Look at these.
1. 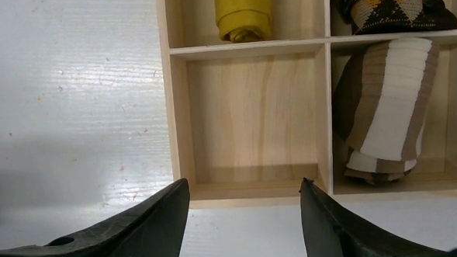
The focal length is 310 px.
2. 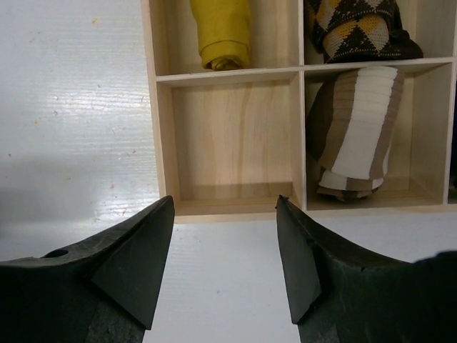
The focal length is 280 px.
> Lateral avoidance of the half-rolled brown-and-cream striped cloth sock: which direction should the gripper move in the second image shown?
Left
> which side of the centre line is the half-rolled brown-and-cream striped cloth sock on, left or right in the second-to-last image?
Right
